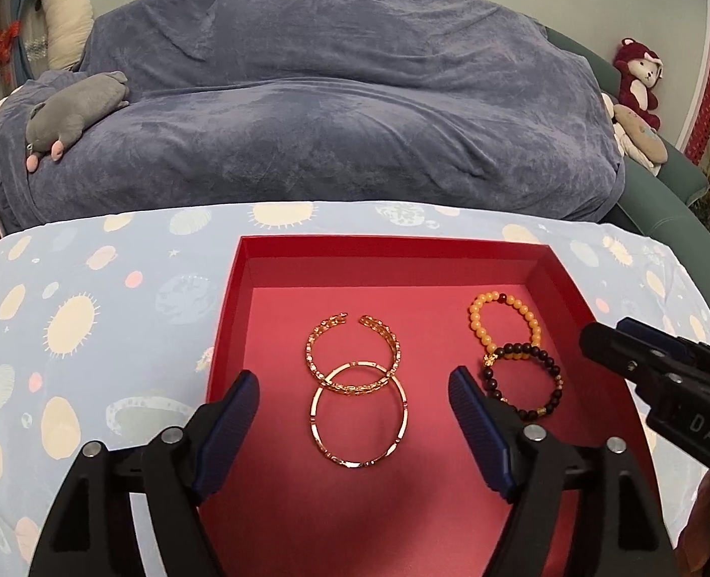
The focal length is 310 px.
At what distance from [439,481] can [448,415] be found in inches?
1.66

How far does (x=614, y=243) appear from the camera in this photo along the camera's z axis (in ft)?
1.097

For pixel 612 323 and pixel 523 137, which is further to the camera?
pixel 523 137

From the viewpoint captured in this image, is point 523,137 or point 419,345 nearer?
point 419,345

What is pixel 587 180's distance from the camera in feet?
2.494

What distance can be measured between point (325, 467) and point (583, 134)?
1.276 m

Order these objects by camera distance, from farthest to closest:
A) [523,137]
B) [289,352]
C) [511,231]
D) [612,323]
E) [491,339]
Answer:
1. [523,137]
2. [511,231]
3. [612,323]
4. [491,339]
5. [289,352]

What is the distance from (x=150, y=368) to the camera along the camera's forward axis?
17.1cm

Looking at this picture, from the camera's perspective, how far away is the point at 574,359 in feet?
0.614

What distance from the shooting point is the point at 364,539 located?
121 mm

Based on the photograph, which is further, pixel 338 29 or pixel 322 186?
pixel 338 29

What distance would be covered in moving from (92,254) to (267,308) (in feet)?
0.713

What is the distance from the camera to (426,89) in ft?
2.852

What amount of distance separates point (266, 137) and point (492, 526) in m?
0.728

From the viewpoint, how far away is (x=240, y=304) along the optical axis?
185 millimetres

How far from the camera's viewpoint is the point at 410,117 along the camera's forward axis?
0.667 meters

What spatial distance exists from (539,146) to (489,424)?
0.933 meters

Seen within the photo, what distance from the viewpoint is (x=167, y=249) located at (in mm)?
246

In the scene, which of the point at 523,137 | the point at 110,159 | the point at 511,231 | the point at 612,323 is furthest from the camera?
the point at 523,137

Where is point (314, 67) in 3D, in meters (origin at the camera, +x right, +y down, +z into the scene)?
(-0.129, -0.718, 0.814)

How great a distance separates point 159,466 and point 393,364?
149 mm

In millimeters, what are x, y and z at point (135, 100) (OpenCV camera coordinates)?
(-825, -708, 781)

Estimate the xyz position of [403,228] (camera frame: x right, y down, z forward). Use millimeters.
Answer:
(46, -57, 290)
